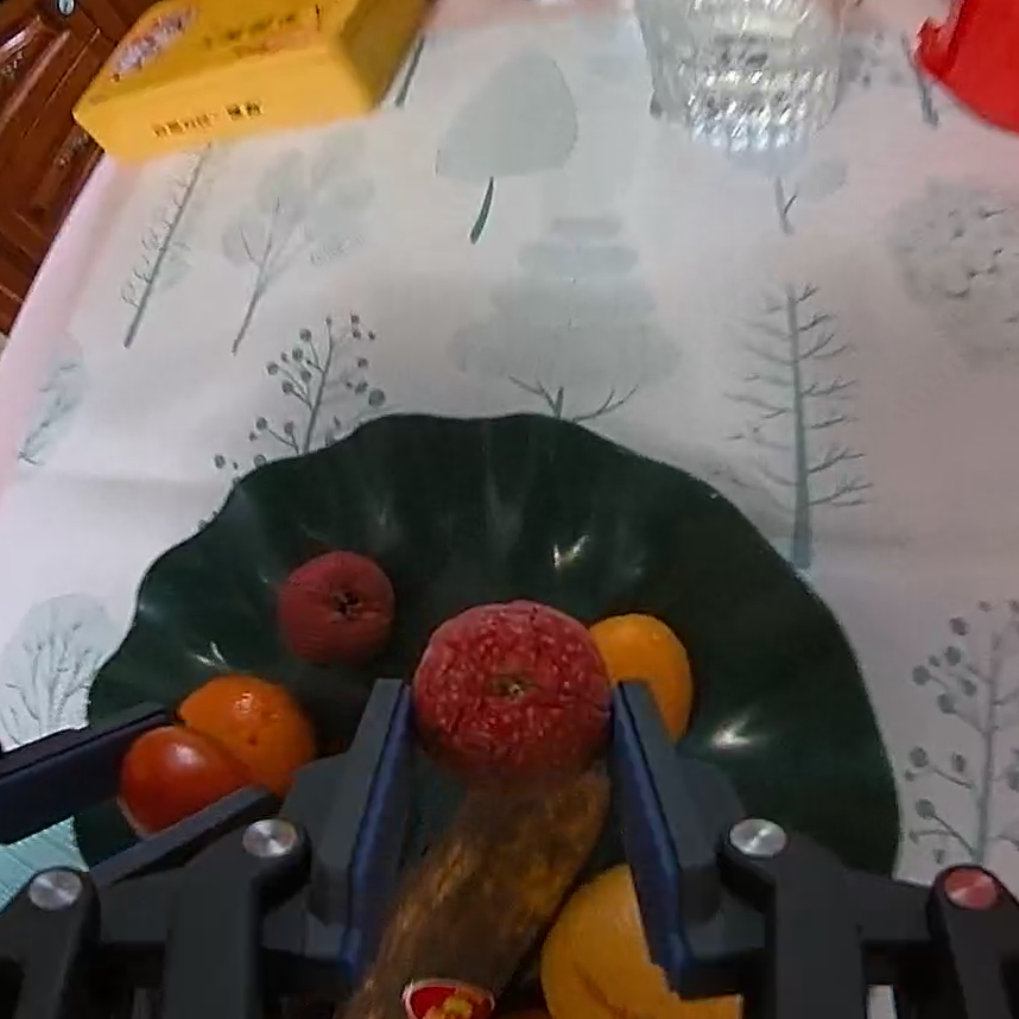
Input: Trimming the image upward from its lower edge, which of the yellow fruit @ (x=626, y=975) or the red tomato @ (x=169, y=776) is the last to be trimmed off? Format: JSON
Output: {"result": "the red tomato"}
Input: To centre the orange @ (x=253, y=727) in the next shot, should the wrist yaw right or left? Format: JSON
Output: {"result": "left"}
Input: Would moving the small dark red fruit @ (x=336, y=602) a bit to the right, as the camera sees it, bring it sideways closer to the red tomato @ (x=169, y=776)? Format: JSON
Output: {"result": "no"}
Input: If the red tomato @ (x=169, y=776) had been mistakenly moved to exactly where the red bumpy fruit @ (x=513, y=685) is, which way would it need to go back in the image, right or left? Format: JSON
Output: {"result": "left"}
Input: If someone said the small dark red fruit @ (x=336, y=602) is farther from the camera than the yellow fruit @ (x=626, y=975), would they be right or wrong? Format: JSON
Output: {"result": "right"}
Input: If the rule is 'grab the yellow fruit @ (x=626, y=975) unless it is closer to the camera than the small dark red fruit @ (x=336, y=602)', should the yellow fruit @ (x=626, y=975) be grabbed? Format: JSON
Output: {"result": "no"}
